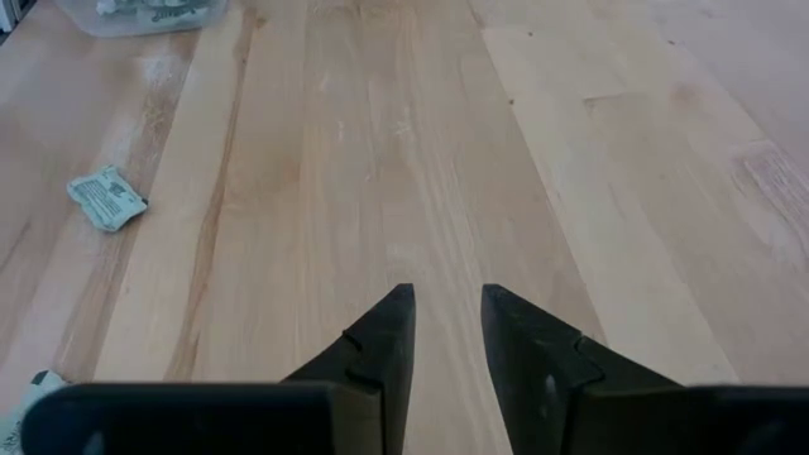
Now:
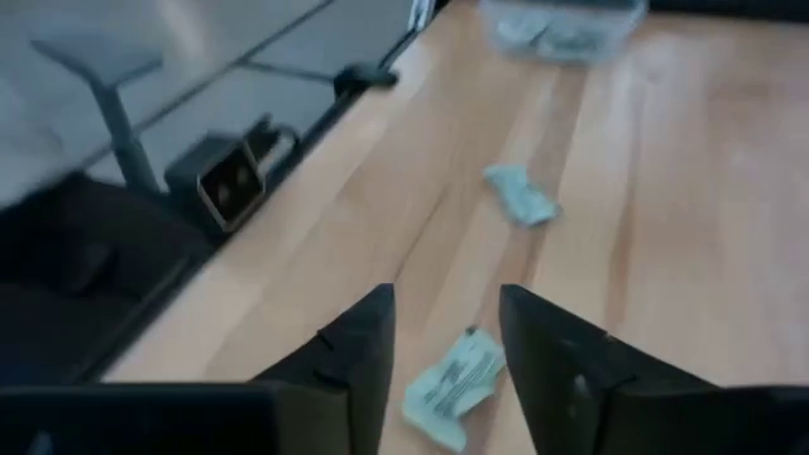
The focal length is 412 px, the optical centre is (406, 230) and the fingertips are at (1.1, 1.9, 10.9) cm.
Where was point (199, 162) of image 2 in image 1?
out of view
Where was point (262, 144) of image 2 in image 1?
out of view
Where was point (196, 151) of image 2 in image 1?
out of view
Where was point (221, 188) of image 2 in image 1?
out of view
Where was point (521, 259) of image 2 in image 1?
[108, 274]
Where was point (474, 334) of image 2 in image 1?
[42, 381]
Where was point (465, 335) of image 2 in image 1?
[32, 384]
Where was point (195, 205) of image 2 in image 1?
out of view
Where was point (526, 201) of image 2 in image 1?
[112, 205]
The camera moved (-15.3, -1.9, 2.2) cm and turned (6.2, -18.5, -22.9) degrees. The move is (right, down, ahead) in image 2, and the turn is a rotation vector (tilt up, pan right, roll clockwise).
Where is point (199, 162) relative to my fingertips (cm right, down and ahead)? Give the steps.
Match in image 1: out of view, so can't triangulate
Depth ≈ 23.7 cm
Right of the camera = (x - centre x) × depth / focal length = (199 - 406) × 23.7 / 412 = -11.9 cm
Down from the camera = (y - centre y) × depth / focal length = (162 - 230) × 23.7 / 412 = -3.9 cm
From the fingertips = (right, down, depth) - fingertips = (-11.9, -3.9, 23.7) - (1.1, 1.9, 10.9) = (-13.0, -5.8, 12.8) cm
Between the fingers? no
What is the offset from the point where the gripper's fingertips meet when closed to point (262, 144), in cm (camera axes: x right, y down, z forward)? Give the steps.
Match in image 1: out of view, so can't triangulate
Depth ≈ 28.5 cm
Right of the camera = (x - centre x) × depth / focal length = (262 - 406) × 28.5 / 412 = -10.0 cm
Down from the camera = (y - centre y) × depth / focal length = (144 - 230) × 28.5 / 412 = -5.9 cm
From the fingertips = (right, down, depth) - fingertips = (-10.0, -5.9, 28.5) - (1.1, 1.9, 10.9) = (-11.1, -7.8, 17.6) cm
Between the fingers? no
